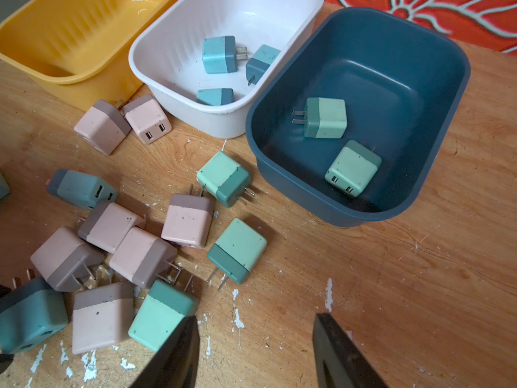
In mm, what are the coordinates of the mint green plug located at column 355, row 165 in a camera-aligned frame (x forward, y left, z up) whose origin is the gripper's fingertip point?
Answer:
(143, -105, 82)
